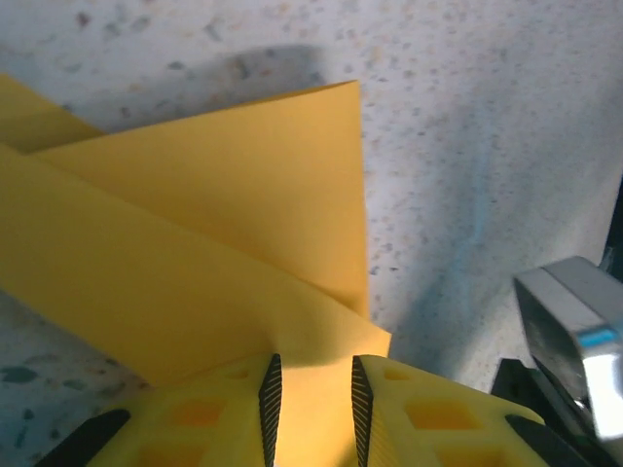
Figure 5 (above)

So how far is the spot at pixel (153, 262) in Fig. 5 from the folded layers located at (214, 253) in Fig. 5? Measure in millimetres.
13
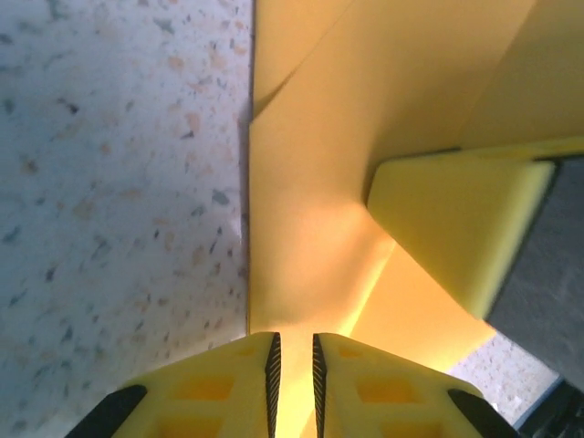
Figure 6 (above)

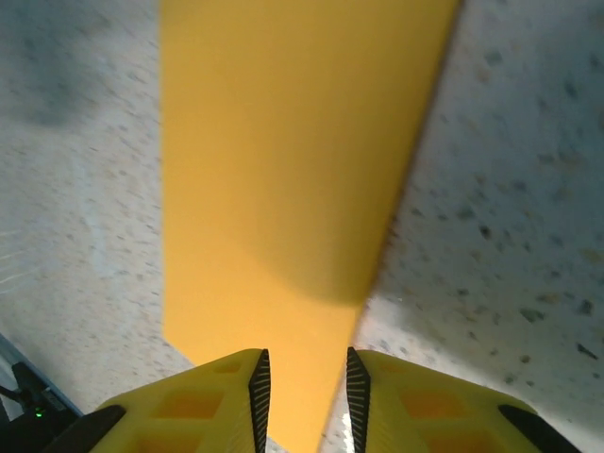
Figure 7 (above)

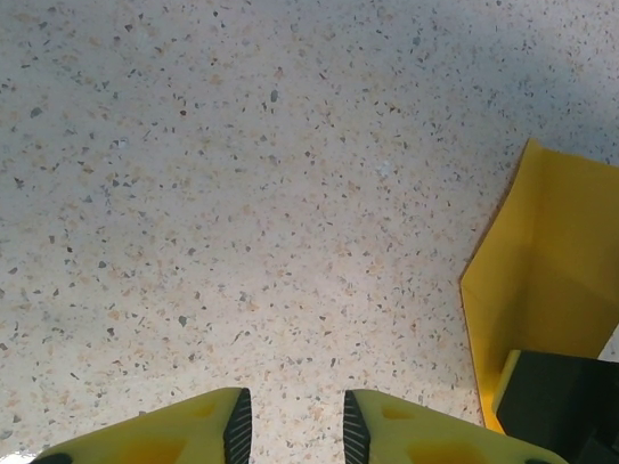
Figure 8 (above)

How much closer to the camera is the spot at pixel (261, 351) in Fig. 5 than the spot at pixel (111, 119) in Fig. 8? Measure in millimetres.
79
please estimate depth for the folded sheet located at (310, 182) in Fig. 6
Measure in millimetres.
89
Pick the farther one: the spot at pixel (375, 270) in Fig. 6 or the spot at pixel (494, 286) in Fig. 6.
spot at pixel (375, 270) in Fig. 6
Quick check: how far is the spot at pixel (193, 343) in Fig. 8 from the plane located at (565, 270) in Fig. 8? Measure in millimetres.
202
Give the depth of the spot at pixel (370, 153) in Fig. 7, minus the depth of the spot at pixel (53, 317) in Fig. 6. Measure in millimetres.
20
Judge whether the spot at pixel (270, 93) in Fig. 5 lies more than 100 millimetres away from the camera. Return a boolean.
False
